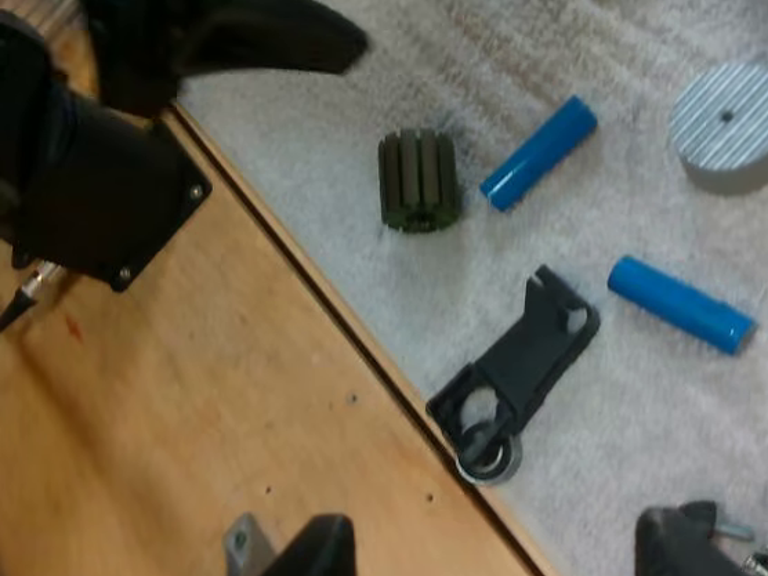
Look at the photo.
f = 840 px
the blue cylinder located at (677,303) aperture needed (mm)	18
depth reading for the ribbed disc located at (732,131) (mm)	360
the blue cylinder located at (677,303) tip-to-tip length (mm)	65
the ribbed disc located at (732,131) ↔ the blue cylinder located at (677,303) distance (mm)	76
